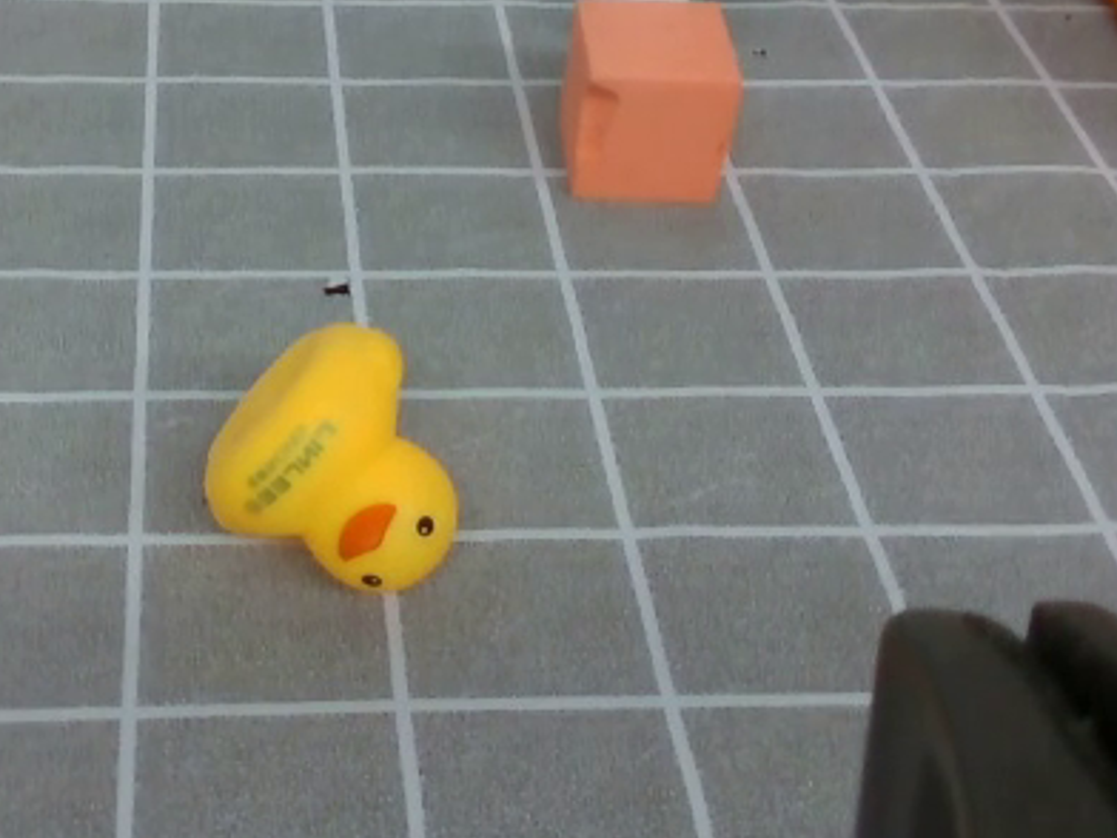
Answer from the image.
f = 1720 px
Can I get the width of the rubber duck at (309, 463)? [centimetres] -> 5
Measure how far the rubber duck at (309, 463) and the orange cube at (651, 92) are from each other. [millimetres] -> 142
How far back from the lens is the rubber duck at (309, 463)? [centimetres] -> 33
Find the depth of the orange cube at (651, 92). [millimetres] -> 411
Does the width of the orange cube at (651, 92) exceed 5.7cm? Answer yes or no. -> no
